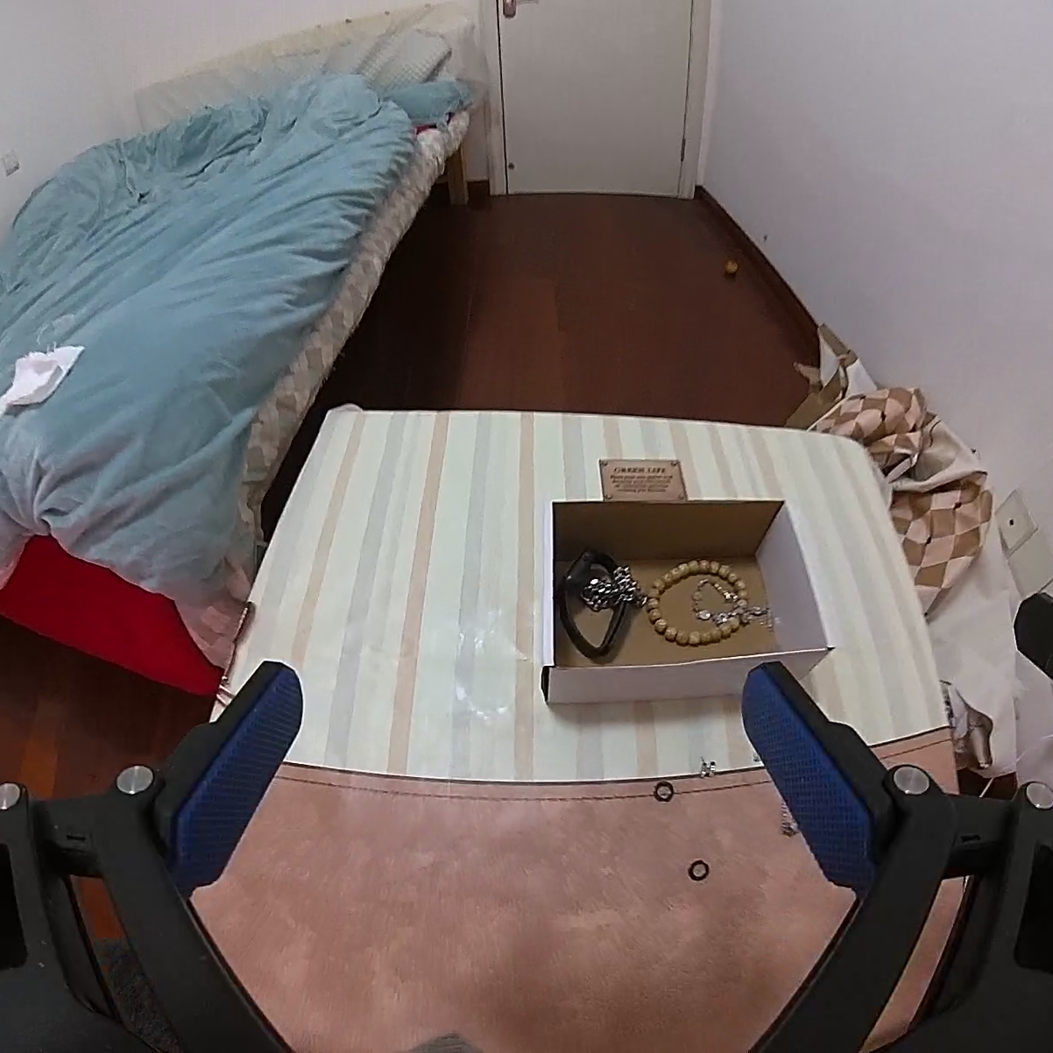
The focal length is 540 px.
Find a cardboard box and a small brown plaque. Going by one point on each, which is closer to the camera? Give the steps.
Cardboard box: pixel (751, 536), depth ≈ 38.7 cm
Small brown plaque: pixel (648, 481), depth ≈ 46.5 cm
Compare the depths: 38.7 < 46.5
Closer to the camera: cardboard box
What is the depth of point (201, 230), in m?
0.616
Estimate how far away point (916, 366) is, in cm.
87.3
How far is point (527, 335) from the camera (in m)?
1.385
